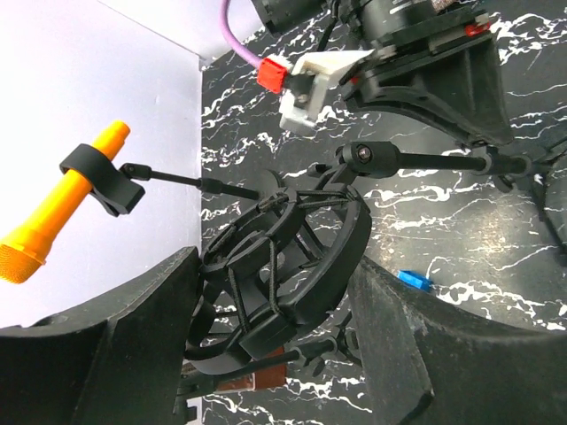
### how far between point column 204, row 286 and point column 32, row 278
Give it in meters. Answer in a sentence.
The vector from point column 204, row 286 to point column 32, row 278 has a length of 0.557 m.

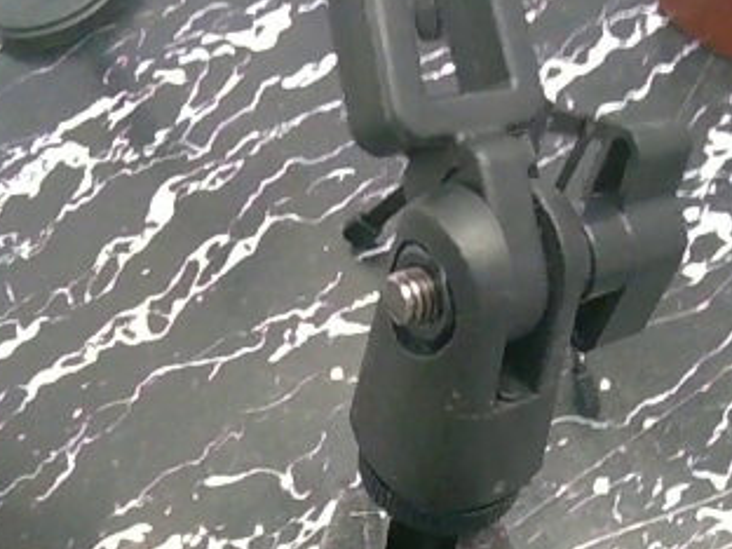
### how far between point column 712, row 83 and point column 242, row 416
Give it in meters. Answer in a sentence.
The vector from point column 712, row 83 to point column 242, row 416 has a length of 0.302 m.

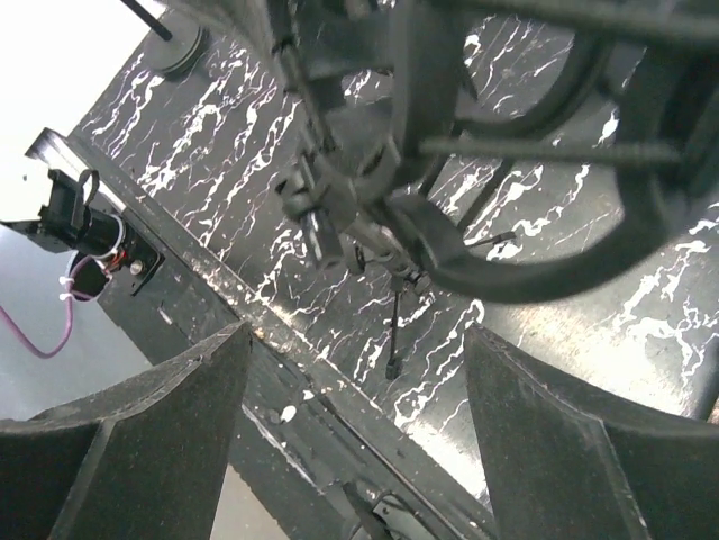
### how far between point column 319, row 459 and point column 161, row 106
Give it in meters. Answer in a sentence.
The vector from point column 319, row 459 to point column 161, row 106 has a length of 0.571 m.

